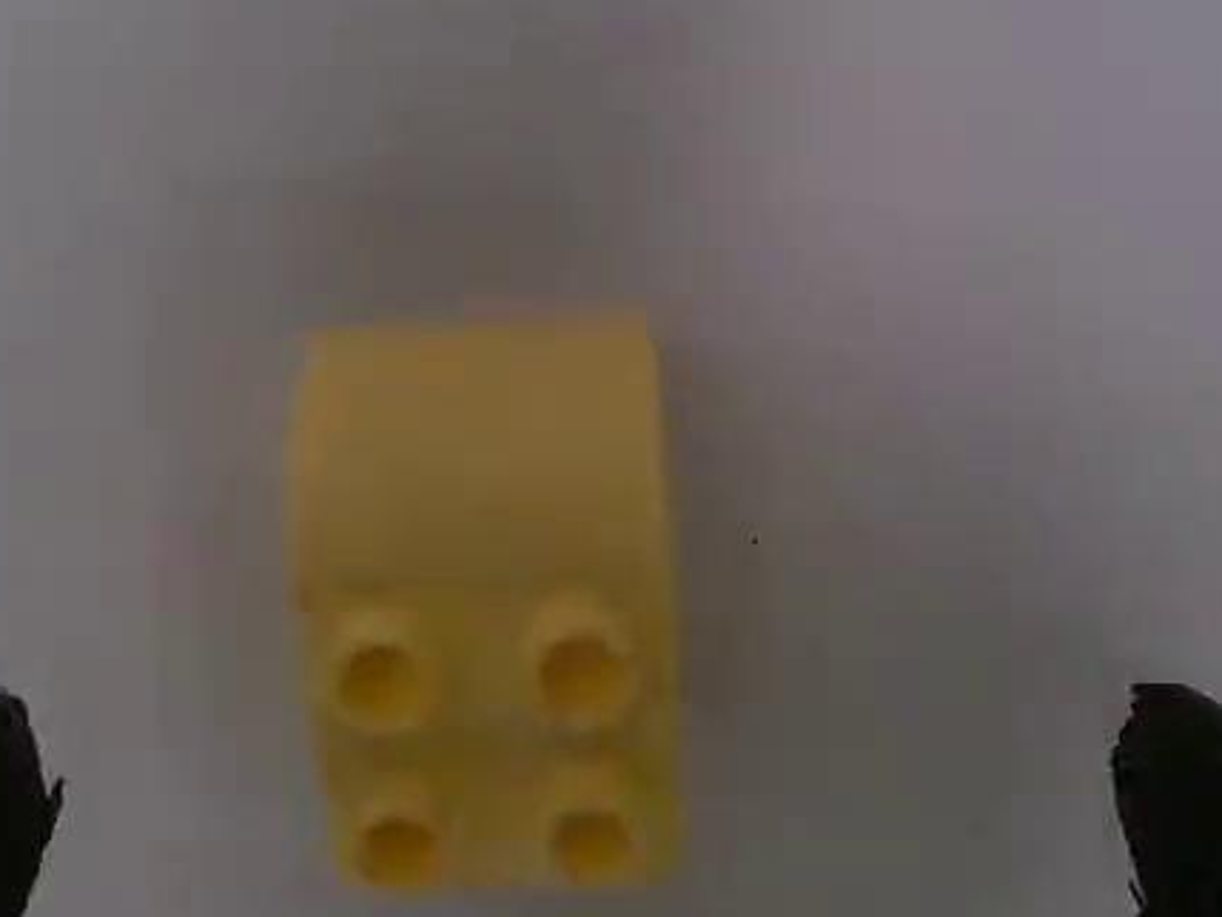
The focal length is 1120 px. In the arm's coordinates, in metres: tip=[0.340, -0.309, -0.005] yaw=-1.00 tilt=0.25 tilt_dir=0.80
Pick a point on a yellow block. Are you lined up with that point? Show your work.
Yellow block: at (494, 613)
Going straight down, the gripper lands at: (585, 753)
Error right in the image ≈ -0.007 m
Error up in the image ≈ 0.014 m
Image right, in the arm's axes = (cos(yaw), sin(yaw)) = (cos(-1.00), sin(-1.00)) = (0.540, -0.841)
Image up, in the arm's axes = (-sin(yaw), cos(yaw)) = (0.841, 0.540)
Move = error right × image right + error up × image up = -0.007 × (0.540, -0.841) + 0.014 × (0.841, 0.540) = (0.008, 0.013) m
Goal = tip + move = (0.340, -0.309) + (0.008, 0.013) = (0.348, -0.296) m
Length of the move = √(0.008² + 0.013²) = 0.015 m
Lined up (within 0.02 m)? 0.015 < 0.02, so yes
